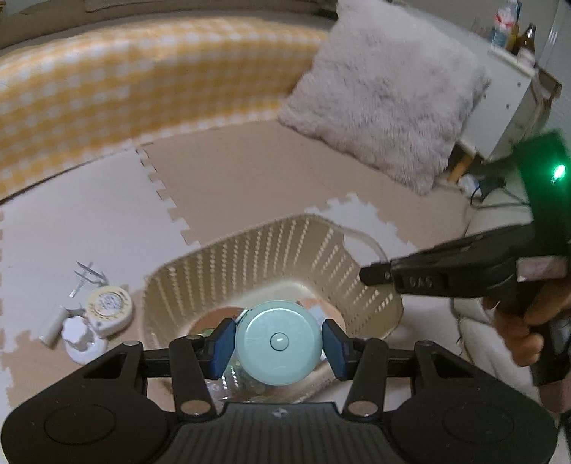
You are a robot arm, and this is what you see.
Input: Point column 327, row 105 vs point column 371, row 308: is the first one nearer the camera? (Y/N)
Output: N
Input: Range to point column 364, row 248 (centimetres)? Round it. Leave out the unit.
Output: 25
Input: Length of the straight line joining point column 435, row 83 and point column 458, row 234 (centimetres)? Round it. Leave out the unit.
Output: 29
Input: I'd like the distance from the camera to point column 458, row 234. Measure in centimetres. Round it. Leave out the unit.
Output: 48
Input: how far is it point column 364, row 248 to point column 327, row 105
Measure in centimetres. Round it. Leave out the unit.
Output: 38
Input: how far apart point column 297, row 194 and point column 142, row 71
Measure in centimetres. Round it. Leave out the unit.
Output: 32
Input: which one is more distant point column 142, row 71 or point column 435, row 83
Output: point column 435, row 83
